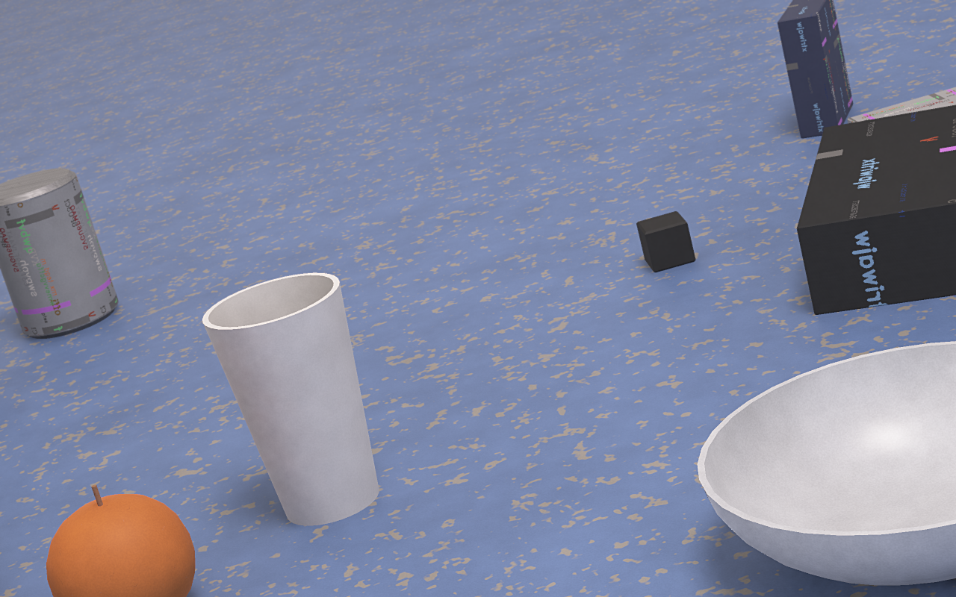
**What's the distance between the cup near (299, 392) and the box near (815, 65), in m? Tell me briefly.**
Around 0.59 m, point to point.

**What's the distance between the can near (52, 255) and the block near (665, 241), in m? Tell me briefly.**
Around 0.46 m, point to point.

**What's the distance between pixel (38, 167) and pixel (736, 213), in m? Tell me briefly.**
Around 0.98 m, point to point.

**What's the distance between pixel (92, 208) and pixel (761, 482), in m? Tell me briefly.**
Around 1.06 m, point to point.

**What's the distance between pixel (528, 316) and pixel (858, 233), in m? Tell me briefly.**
Around 0.23 m, point to point.

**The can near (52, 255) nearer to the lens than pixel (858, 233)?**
No.

